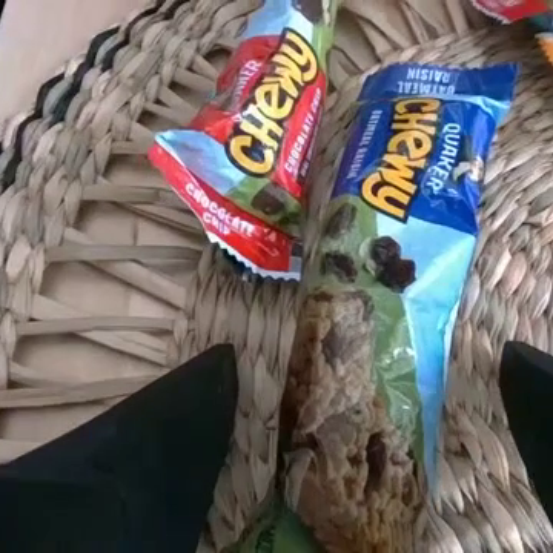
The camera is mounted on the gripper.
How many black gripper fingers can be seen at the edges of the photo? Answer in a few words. Two gripper fingers
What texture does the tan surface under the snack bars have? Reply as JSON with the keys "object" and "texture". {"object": "tan surface under the snack bars", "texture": "woven"}
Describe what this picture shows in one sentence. A red-wrapped Chewy bar and a blue-wrapped Quaker Chewy oatmeal raisin bar lie on a woven straw-like surface, with black gripper fingers at the left and right edges.
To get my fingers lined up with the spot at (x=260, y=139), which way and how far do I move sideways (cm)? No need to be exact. left 2 centimeters
